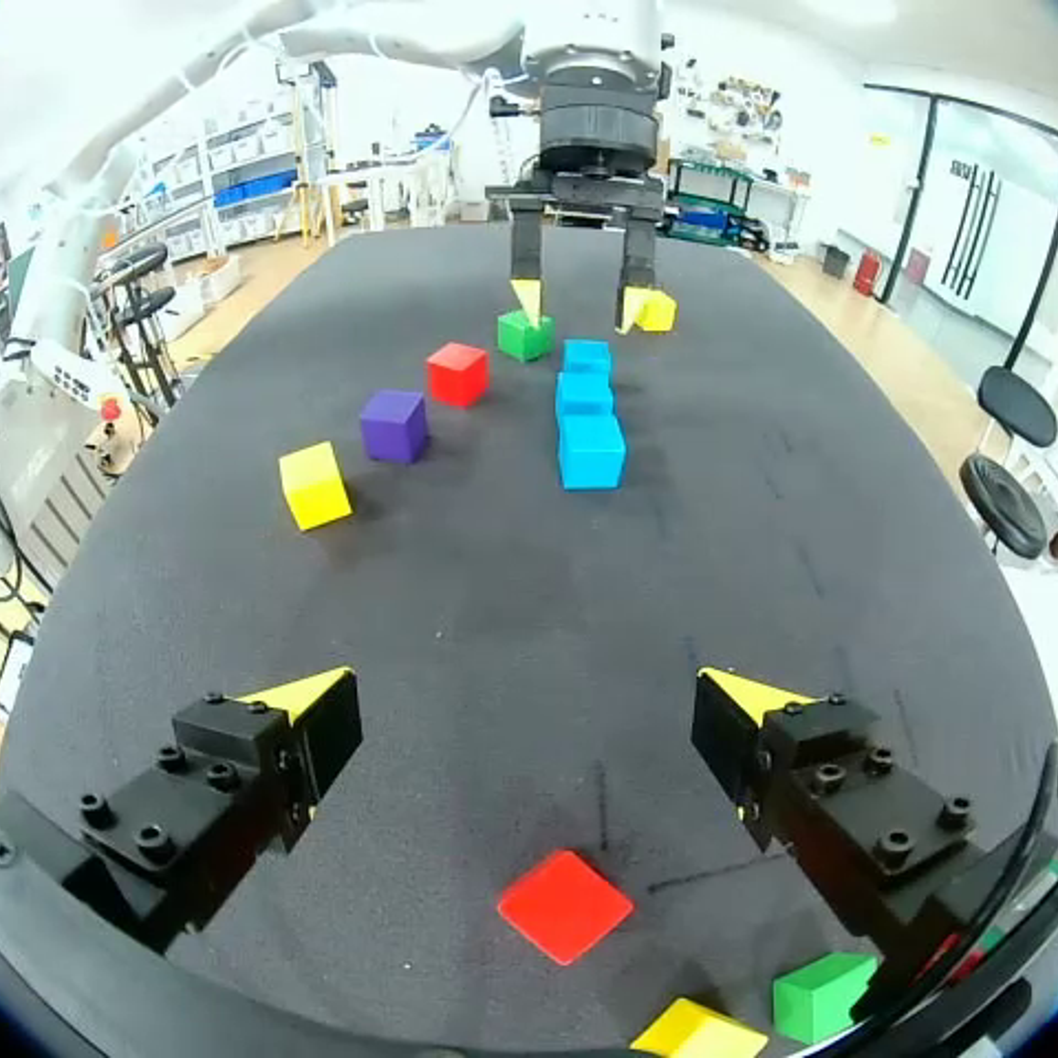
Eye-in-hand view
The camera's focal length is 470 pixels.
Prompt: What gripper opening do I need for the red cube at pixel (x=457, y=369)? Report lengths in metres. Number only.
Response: 0.040

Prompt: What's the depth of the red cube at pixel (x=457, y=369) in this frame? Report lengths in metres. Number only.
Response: 0.282

